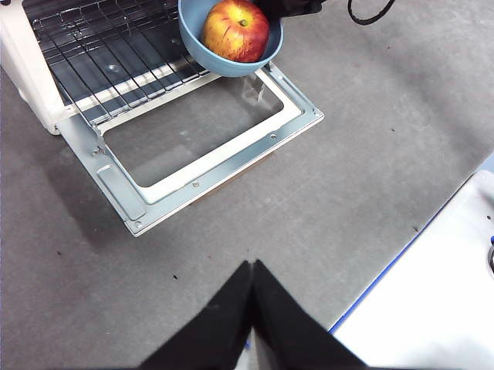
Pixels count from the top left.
(1) Which vertical adjustment, up or down in the camera picture, aims the jaws straight at the apple at (236, 29)?
Solution: up
(2) I'm aiming for the apple at (236, 29): left or right from here?
Solution: left
